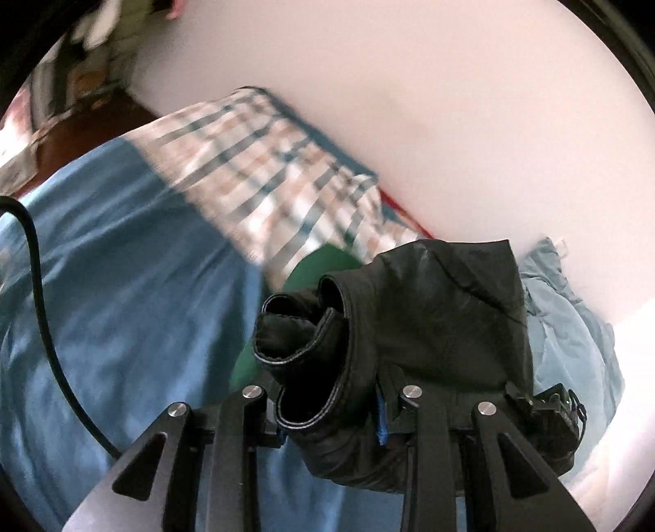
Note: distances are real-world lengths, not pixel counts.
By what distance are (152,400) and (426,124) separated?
97.9 cm

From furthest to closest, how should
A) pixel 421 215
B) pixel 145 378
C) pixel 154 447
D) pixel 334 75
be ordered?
pixel 421 215
pixel 334 75
pixel 145 378
pixel 154 447

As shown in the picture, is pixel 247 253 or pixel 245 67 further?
pixel 245 67

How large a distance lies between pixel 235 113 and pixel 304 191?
13.10 inches

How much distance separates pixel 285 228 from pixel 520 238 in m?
0.912

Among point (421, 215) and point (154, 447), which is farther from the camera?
point (421, 215)

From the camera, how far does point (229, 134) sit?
1.753ft

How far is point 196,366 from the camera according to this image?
0.990ft

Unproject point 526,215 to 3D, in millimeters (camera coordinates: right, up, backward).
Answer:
(760, 235, -731)

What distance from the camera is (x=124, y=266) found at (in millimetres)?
290

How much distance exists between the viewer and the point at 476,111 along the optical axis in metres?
0.583

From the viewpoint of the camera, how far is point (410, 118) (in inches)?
27.22

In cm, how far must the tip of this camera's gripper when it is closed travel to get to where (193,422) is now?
8.2

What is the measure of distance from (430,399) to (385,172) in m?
0.910

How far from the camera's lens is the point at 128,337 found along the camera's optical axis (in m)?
0.258

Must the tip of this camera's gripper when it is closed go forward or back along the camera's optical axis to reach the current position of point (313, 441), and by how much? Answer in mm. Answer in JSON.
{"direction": "back", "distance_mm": 53}

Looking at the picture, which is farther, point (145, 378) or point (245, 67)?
point (245, 67)

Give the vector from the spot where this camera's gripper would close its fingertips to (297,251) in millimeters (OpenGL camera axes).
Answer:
(-65, 85, -377)

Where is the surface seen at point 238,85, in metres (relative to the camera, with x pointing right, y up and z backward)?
(-0.365, 0.769, -0.751)

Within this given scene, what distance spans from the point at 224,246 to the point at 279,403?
0.395m

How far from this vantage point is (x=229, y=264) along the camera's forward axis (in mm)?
409

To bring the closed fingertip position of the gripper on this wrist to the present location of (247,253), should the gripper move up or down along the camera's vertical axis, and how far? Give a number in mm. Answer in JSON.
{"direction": "up", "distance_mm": 75}

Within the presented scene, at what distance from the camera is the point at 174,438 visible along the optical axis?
1.93 inches

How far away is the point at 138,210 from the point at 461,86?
0.918 metres

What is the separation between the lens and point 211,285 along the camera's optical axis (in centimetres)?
37.3

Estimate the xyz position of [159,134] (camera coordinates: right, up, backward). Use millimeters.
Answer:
(-385, 322, -408)

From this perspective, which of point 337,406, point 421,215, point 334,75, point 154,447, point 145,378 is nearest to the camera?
point 154,447
